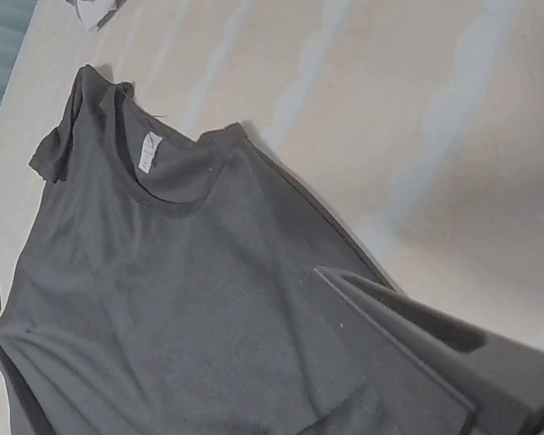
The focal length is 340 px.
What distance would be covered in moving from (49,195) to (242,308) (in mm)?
354

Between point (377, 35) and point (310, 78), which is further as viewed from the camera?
point (310, 78)

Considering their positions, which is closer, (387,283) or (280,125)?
(387,283)

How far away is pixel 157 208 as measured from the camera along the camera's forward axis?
245 millimetres

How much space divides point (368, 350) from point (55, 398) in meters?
0.389

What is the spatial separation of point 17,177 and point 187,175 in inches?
22.34

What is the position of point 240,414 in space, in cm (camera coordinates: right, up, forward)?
(-1.0, -10.2, 17.6)

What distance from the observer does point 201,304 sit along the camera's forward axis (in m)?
0.205

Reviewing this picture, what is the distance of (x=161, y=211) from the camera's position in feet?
0.790

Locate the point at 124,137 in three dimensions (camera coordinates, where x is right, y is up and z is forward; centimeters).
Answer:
(-13.2, 6.9, 28.2)

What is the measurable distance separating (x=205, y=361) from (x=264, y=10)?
0.215 m

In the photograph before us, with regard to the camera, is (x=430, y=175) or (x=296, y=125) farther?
(x=296, y=125)

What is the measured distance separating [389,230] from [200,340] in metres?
0.122

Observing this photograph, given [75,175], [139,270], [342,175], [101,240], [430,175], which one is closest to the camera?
[430,175]

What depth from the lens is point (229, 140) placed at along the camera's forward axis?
0.636 ft

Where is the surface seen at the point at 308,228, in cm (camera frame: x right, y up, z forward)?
(1.7, -0.5, 16.5)

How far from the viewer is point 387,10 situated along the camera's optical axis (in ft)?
0.477

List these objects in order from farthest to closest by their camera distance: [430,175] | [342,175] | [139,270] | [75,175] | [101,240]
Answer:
[75,175], [101,240], [139,270], [342,175], [430,175]

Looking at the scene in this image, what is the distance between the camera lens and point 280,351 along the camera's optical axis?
0.170m

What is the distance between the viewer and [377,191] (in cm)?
15.2

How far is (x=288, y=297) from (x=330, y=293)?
0.238 ft

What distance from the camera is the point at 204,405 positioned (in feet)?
0.631

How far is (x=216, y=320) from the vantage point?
196 mm
